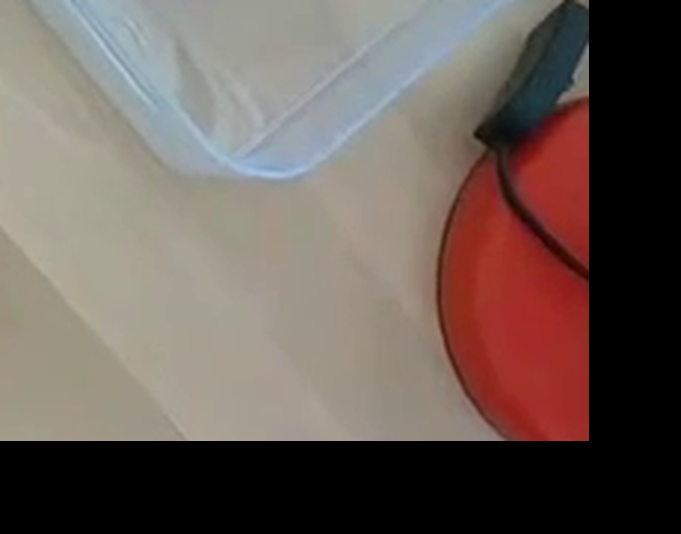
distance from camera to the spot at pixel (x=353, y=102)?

About 0.365 m.

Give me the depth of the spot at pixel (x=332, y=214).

Its depth is about 0.360 m.

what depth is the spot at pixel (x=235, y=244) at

It's roughly 0.347 m from the lens.

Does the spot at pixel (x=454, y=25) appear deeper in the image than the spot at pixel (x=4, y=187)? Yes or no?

yes

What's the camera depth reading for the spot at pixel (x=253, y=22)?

Estimated at 0.355 m.

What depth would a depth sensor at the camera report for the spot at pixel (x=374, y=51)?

Its depth is about 0.369 m.

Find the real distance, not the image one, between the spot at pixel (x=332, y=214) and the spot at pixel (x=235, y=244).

Best guess: 0.039 m.

